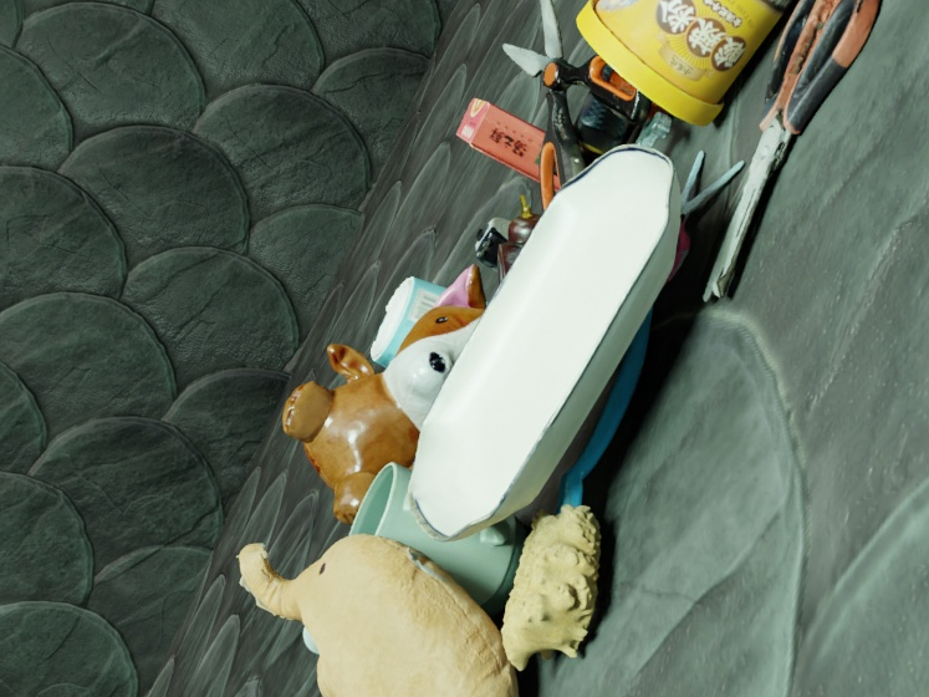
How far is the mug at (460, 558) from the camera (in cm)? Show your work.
Edge pixels: (364, 497), (515, 572)
Actual size across the view ≈ 11.4 cm
Size in the image = √((515 - 364)² + (572 - 497)²) = 169 px
Focal length ≈ 1140 px
Depth = focal length · actual size / size in the image = 1140 · 11.4 / 169 = 76.9 cm
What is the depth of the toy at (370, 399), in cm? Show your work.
Edge pixels: (309, 461), (484, 296)
Actual size across the view ≈ 18.5 cm
Size in the image = √((484 - 309)² + (461 - 296)²) = 241 px
Depth = focal length · actual size / size in the image = 1140 · 18.5 / 241 = 87.5 cm
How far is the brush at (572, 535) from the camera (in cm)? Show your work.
Edge pixels: (650, 312), (561, 653)
Actual size across the view ≈ 21.2 cm
Size in the image = √((650 - 561)² + (653 - 312)²) = 352 px
Depth = focal length · actual size / size in the image = 1140 · 21.2 / 352 = 68.7 cm
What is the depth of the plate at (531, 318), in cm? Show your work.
Edge pixels: (658, 151), (439, 535)
Actual size across the view ≈ 26.9 cm
Size in the image = √((658 - 439)² + (535 - 151)²) = 442 px
Depth = focal length · actual size / size in the image = 1140 · 26.9 / 442 = 69.4 cm
